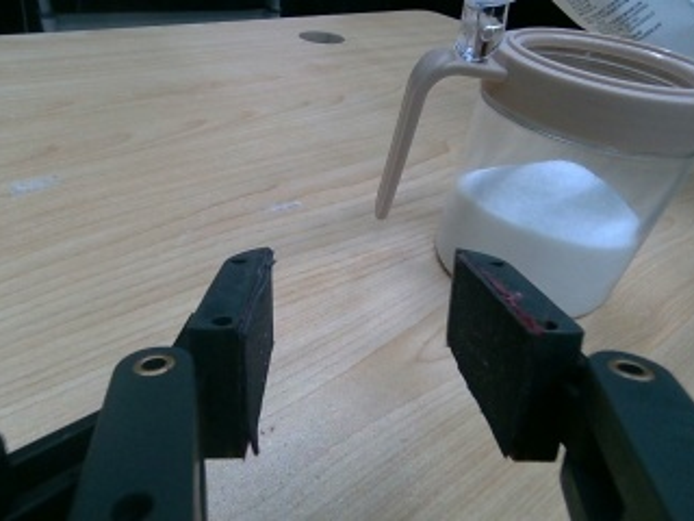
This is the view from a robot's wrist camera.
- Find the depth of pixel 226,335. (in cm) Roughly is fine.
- Looks like 7 centimeters.
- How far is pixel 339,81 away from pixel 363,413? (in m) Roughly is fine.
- The distance is about 0.32 meters.
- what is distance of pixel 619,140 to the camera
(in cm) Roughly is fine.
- Maybe 15 centimeters.
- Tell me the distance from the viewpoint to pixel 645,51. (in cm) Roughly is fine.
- I'd say 19 centimeters.
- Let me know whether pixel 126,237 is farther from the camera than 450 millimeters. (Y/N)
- N
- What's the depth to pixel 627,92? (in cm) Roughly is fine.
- Maybe 14 centimeters.
